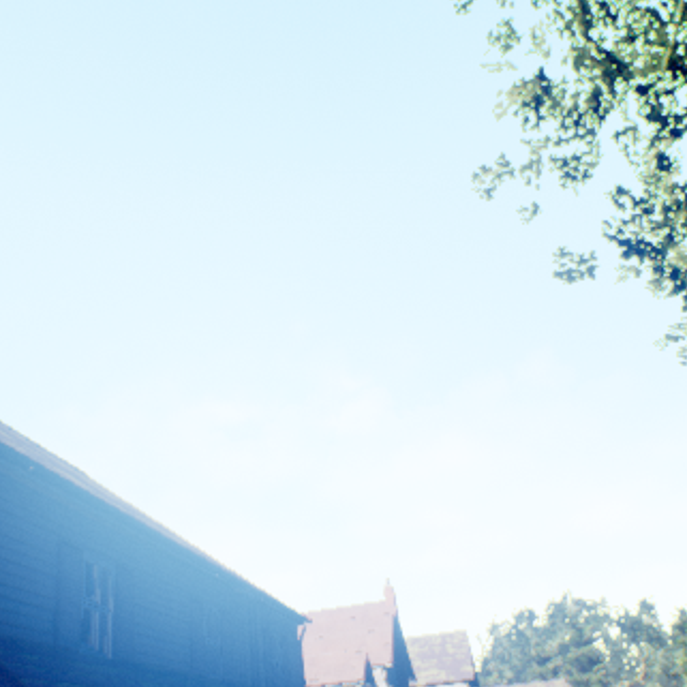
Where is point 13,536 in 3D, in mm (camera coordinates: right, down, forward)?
(-4695, 2752, 9055)

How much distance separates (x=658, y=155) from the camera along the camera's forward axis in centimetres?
1483

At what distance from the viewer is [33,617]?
900 centimetres

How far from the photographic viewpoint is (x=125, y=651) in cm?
1107

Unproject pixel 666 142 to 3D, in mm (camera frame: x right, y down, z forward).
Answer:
(6054, -3714, 14210)

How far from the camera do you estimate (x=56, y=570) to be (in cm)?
983

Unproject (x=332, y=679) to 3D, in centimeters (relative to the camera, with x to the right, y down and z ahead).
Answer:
(-60, 1509, 2918)

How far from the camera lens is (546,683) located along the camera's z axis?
7241 cm

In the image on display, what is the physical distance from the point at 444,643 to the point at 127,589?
5199cm

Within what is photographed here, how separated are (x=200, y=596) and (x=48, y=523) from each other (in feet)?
19.4

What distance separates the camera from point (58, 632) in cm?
942

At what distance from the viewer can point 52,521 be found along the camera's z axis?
10055mm

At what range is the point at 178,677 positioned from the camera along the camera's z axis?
1241 centimetres

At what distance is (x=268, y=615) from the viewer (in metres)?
19.3

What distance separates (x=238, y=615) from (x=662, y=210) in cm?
1372

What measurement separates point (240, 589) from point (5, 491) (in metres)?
9.29
